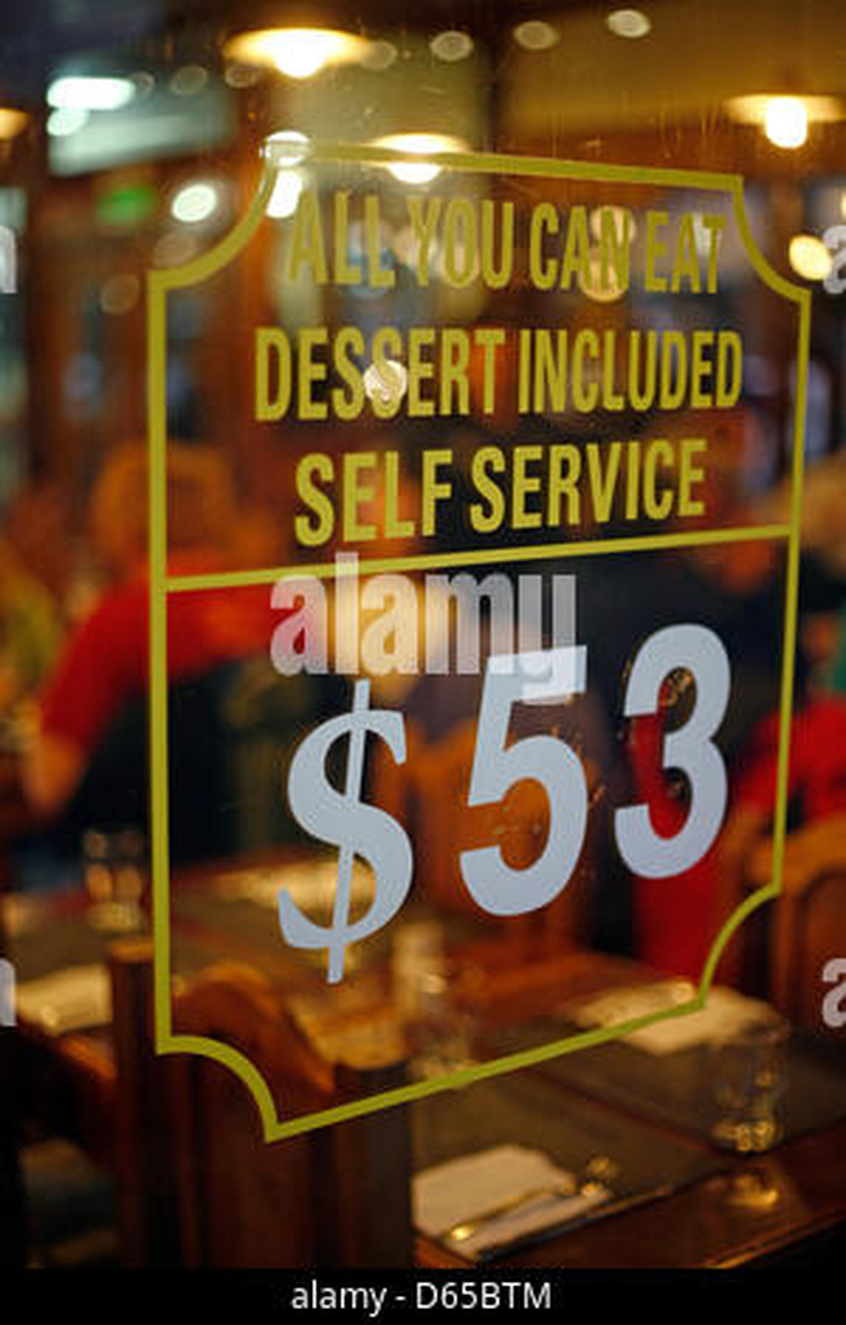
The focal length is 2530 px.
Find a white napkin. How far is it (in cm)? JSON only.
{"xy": [681, 1027], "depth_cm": 246.4}
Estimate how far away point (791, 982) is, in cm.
255.2
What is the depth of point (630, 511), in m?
2.06
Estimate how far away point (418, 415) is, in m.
1.94
